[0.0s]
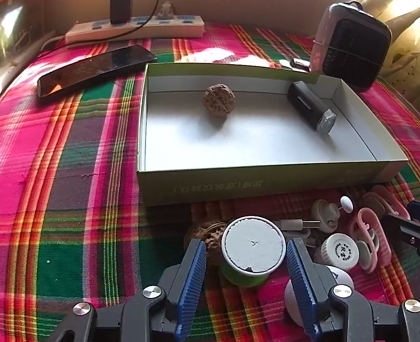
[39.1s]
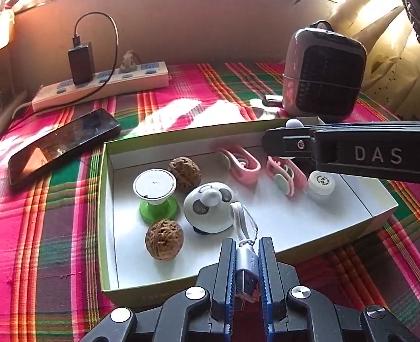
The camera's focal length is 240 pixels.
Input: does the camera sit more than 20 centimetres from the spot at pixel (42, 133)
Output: yes
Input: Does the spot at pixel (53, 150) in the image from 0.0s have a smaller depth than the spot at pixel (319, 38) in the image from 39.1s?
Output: yes
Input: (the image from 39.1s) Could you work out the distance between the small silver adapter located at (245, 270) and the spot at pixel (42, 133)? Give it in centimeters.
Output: 35.7 centimetres
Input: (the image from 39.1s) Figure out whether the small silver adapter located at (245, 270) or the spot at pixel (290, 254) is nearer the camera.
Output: the small silver adapter located at (245, 270)
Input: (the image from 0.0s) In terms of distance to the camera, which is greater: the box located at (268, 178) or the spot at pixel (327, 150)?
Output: the spot at pixel (327, 150)
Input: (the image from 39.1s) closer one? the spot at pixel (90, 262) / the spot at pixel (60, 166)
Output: the spot at pixel (90, 262)
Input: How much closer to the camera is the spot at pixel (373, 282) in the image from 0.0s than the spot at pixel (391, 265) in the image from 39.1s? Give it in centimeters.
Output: 2.5 centimetres
